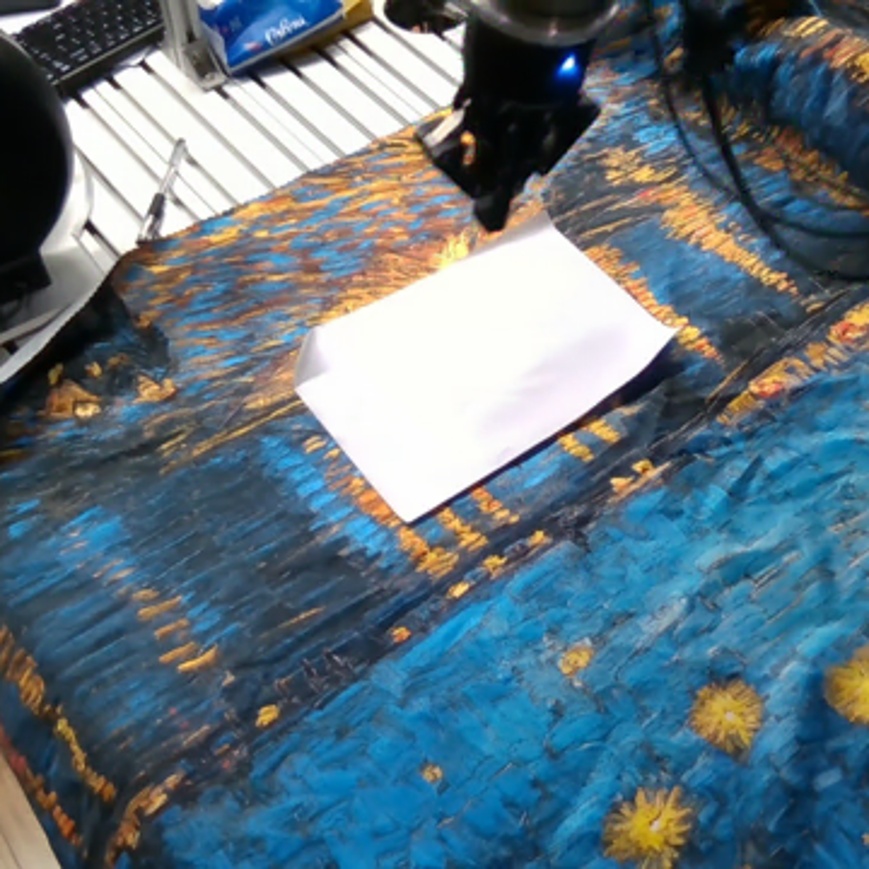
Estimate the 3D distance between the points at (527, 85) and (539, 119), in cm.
5.2
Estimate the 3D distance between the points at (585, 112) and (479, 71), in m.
0.10
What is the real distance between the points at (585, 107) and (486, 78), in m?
0.10
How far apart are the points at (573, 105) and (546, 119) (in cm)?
3.7
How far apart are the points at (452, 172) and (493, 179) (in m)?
0.04
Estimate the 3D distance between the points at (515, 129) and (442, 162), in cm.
4.7
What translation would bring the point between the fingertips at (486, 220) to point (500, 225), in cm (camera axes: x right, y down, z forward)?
1.0, 0.5, -0.7
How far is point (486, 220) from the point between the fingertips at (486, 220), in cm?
1.3
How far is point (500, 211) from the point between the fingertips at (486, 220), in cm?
2.2
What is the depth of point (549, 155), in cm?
71.2
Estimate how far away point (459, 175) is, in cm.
67.7
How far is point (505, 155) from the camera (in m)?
0.68
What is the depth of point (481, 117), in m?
0.65
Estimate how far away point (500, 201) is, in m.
0.72
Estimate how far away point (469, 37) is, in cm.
62.0
